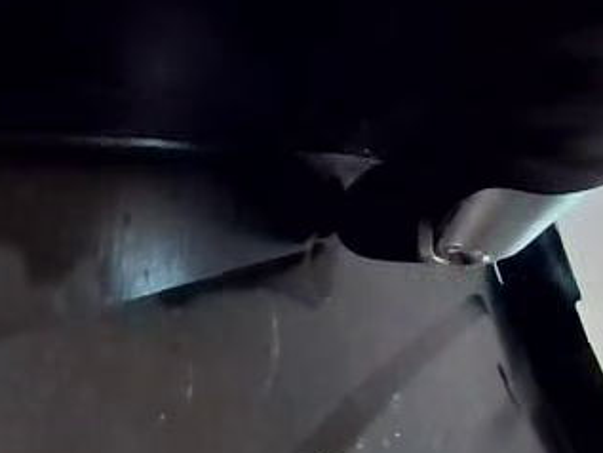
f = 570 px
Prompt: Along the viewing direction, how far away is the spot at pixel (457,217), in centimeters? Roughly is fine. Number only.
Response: 11

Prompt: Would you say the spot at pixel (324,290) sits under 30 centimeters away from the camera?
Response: yes

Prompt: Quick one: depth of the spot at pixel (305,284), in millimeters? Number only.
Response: 121

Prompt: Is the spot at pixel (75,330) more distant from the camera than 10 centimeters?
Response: no

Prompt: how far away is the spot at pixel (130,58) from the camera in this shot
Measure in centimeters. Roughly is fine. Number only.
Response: 8

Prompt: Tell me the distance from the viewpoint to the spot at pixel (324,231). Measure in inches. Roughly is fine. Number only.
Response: 5

